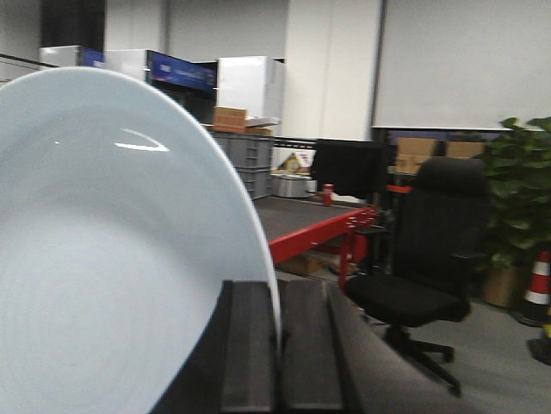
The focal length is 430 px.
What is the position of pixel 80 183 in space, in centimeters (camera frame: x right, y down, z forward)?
(-7.7, -0.3, 17.0)

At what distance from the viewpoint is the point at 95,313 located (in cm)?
16.1

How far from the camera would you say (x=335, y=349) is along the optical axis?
0.09m

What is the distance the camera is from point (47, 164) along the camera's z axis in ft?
0.56

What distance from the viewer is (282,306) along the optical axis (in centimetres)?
10.1

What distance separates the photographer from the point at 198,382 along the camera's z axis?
7.6cm

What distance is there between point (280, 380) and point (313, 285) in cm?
3.2

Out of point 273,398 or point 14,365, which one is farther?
point 14,365

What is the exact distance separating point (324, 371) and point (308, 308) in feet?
0.06

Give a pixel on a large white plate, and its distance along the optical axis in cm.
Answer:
[103, 251], 16.4 cm

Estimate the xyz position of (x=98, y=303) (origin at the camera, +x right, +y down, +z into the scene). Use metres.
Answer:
(-0.066, 0.042, 0.162)

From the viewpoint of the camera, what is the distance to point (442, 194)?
2.20 metres

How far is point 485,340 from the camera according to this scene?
2.46 metres

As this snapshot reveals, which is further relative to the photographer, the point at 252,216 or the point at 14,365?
the point at 14,365

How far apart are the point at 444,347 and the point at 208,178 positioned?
2.37m

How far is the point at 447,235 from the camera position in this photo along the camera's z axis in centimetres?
211.4

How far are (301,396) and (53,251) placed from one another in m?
0.13
